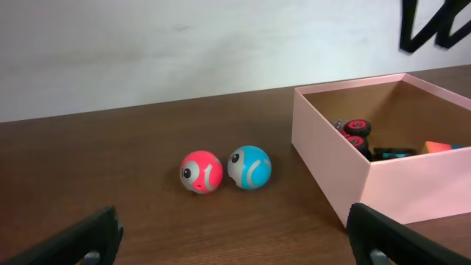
Prompt: Moving the blue face ball toward the black wheel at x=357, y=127: is that a move to the left or to the right in this view?
Response: right

Prompt: If the fingers spread to 10cm, is the blue face ball narrow enough for them?
Response: Yes.

